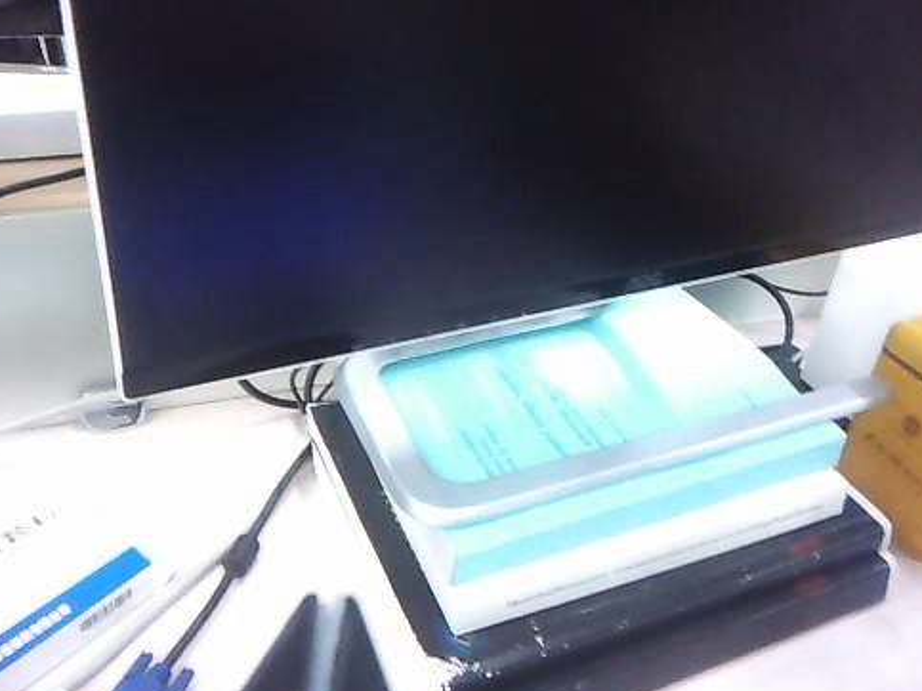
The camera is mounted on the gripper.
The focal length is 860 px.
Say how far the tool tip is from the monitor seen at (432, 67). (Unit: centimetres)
28 cm
